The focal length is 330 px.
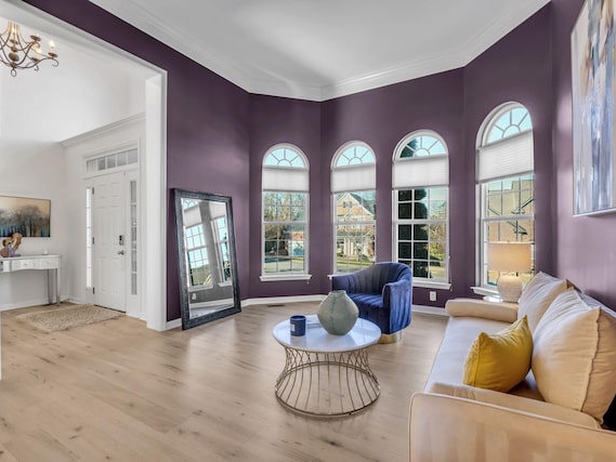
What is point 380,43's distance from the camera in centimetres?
419

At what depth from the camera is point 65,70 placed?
5628mm

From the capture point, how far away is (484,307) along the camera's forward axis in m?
2.75

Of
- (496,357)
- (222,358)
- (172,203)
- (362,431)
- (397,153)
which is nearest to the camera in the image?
(496,357)

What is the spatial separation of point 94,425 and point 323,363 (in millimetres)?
1681

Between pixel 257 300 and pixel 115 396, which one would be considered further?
pixel 257 300

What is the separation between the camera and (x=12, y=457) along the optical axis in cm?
180

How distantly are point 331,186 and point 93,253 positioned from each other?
3952mm

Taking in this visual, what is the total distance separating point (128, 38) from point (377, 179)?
356cm

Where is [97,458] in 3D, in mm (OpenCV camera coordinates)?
(-1108, 1203, 1768)

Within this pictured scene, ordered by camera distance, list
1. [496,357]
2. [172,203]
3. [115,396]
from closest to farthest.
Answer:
[496,357] < [115,396] < [172,203]

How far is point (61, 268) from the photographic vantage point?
5.56m

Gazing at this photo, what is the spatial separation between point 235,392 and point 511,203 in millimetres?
3574

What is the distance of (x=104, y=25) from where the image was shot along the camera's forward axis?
11.1ft

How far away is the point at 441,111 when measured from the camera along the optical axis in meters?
4.47

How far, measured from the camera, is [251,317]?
451 cm

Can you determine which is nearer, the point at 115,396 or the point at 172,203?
the point at 115,396

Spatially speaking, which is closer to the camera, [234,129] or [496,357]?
[496,357]

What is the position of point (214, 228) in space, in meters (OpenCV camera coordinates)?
(-1.29, -0.03, 4.59)

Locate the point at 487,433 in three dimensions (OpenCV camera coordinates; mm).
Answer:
(630, 708, 1119)

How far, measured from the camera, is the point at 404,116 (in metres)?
4.76

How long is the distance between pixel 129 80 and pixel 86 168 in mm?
1906

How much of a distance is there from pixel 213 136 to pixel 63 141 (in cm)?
283
